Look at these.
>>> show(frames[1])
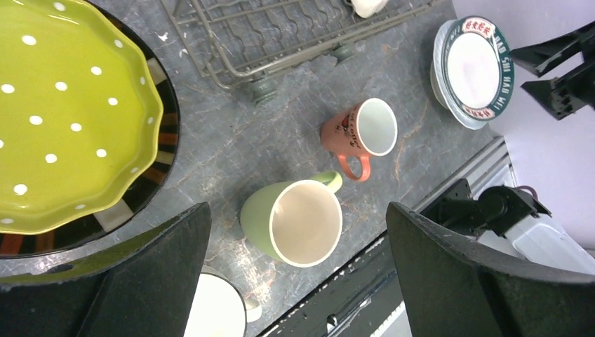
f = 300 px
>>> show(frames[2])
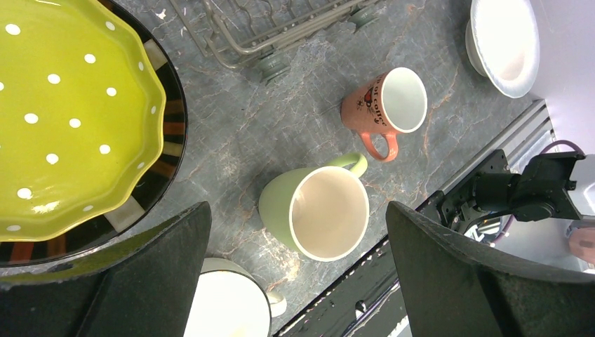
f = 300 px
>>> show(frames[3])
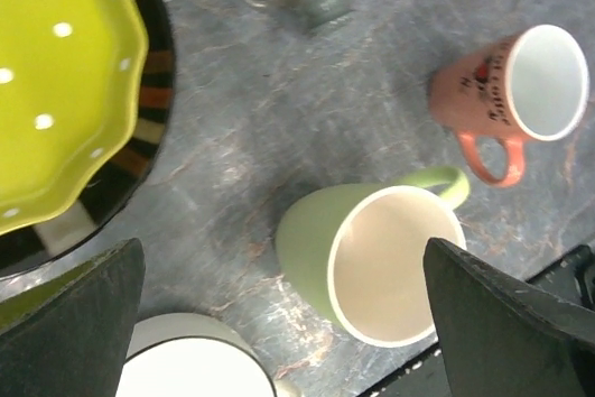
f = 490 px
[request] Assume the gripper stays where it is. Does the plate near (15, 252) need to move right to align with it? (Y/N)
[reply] Y
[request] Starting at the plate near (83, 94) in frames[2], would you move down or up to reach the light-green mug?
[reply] Down
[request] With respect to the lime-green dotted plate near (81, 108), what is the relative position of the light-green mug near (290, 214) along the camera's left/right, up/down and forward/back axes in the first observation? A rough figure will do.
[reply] Right 175mm, down 106mm, forward 106mm
